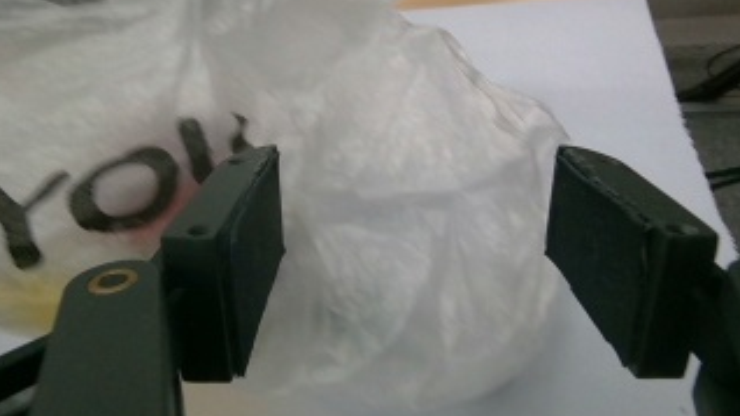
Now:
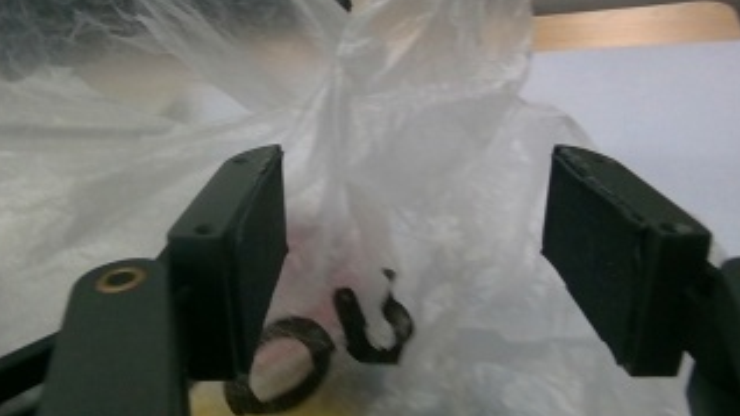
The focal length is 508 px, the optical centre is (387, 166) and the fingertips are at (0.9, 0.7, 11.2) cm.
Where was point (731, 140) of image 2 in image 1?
[606, 74]
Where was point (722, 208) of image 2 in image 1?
[592, 127]
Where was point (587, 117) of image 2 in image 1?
[483, 58]
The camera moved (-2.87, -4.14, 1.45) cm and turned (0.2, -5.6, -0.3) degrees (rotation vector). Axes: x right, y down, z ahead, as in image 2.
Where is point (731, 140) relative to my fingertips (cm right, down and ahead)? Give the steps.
Match in image 1: (606, 74)
Lens distortion: small
Corrected for the turn = (606, 74) rotated by (-0.2, 5.6, 0.3) degrees = (668, 73)
Parallax in y = 73 - 140 = -67 px
Pixels from centre = 73 - 166 = -93 px
Depth = (focal length × move down - pixels from centre × move ahead) / parallax = (508 × (-4.14) - (-93) × 1.45) / (-67) = (-2103.12 - (-134.85)) / (-67) = -1968.27 / (-67) = 29.4 cm
Right of the camera ≈ 20.2 cm
Down from the camera ≈ -1.5 cm
Offset = (right, down, depth) - fingertips = (20.2, -1.5, 29.4) - (0.9, 0.7, 11.2) = (19.3, -2.2, 18.2) cm
Between the fingers? no
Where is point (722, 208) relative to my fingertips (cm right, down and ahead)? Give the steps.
Match in image 1: (592, 127)
Lens distortion: small
Corrected for the turn = (592, 127) rotated by (-0.2, 5.6, 0.3) degrees = (652, 128)
Parallax in y = 128 - 208 = -80 px
Pixels from centre = 128 - 166 = -38 px
Depth = (focal length × move down - pixels from centre × move ahead) / parallax = (508 × (-4.14) - (-38) × 1.45) / (-80) = (-2103.12 - (-55.1)) / (-80) = -2048.02 / (-80) = 25.6 cm
Right of the camera ≈ 17.1 cm
Down from the camera ≈ 2.1 cm
Offset = (right, down, depth) - fingertips = (17.1, 2.1, 25.6) - (0.9, 0.7, 11.2) = (16.2, 1.4, 14.4) cm
Between the fingers? no
